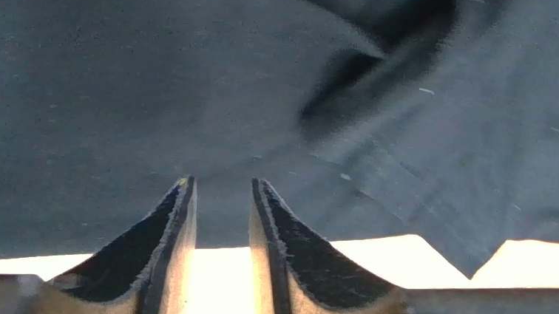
How far is pixel (289, 134) from me, looking through this camera? I need it in millimeters. No need to be exact. Digits only.
Answer: 199
How much more depth does pixel (402, 171) have than pixel (322, 87)? I need it in millimeters. No need to be exact. Digits only.
Answer: 43
If I drew a straight line from pixel (512, 111) to pixel (322, 87), how long would it be? I need it in millimeters. No need to be exact. Digits only.
Answer: 109
What distance is pixel (172, 311) from the camera at? I need it in millimeters. No need to be exact. Digits only.
Answer: 81
Is it pixel (78, 222) or pixel (512, 111) that's closer to the camera?
Answer: pixel (78, 222)
Pixel (412, 208) closer than 330 mm to the lens?
Answer: Yes.
